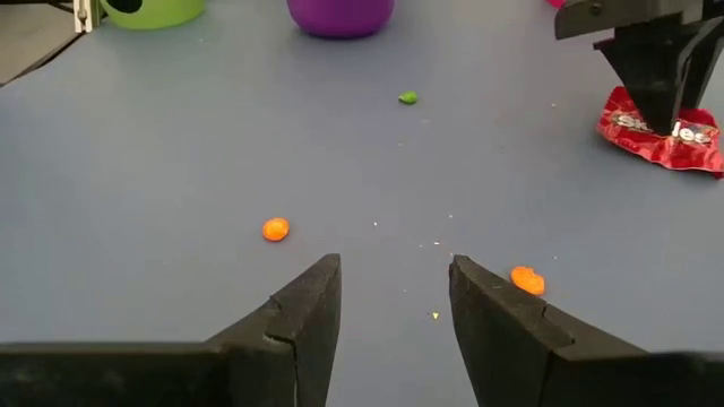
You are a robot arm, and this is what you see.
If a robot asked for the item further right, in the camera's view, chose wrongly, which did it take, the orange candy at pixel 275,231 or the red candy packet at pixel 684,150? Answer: the orange candy
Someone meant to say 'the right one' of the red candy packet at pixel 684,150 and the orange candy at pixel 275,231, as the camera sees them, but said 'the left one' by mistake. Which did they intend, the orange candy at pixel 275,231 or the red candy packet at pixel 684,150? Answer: the red candy packet
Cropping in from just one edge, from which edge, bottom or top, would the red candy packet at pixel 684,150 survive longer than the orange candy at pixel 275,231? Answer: bottom
